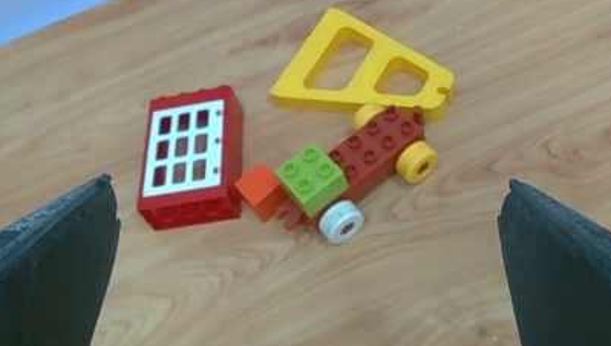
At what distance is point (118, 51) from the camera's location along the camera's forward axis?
0.588 metres

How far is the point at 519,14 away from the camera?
1.661 ft

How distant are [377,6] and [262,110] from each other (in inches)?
5.28

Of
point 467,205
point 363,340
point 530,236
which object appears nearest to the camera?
point 530,236

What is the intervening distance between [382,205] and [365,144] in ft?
0.140

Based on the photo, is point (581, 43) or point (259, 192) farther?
point (581, 43)

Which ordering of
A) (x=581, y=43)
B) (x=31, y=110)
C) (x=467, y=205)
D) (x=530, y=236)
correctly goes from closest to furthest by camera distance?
(x=530, y=236) < (x=467, y=205) < (x=581, y=43) < (x=31, y=110)

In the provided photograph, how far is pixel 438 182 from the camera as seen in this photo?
1.457 feet

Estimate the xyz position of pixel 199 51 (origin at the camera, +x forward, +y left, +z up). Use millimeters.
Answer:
(564, 91, 105)

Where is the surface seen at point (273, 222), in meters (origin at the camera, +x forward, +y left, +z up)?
(0.458, 0.022, -0.033)

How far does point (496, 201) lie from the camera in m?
0.428

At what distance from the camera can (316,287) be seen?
426 mm

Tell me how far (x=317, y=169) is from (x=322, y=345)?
105 millimetres

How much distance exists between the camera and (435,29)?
516mm

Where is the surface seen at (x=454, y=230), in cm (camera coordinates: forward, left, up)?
(42.3, -9.4, -3.6)

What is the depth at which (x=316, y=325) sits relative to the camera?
413mm

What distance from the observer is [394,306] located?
1.334 ft

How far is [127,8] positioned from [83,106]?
4.56 inches

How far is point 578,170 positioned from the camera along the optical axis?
425mm

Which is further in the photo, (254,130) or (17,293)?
(254,130)

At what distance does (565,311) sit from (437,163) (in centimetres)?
34.4

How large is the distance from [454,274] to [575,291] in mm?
307

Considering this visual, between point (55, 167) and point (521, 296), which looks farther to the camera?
point (55, 167)
